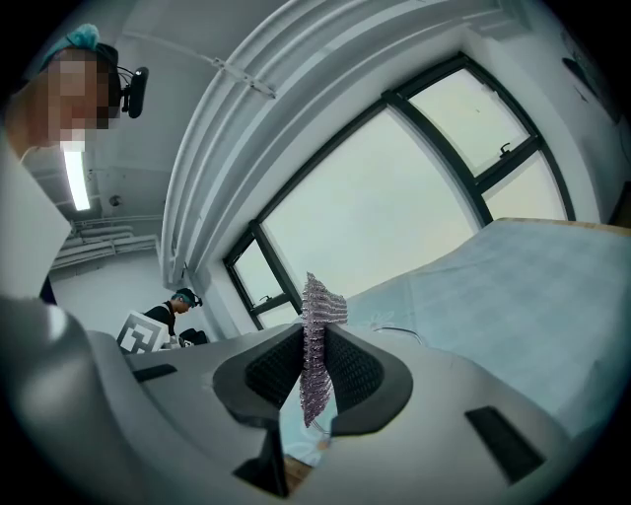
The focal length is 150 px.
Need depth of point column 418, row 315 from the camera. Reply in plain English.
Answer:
Along the camera's viewing axis, point column 418, row 315 is 35.1 cm out.
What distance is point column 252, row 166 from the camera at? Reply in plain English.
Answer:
Point column 252, row 166 lies at roughly 112.9 cm from the camera.
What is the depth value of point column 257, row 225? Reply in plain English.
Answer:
Along the camera's viewing axis, point column 257, row 225 is 161.5 cm out.
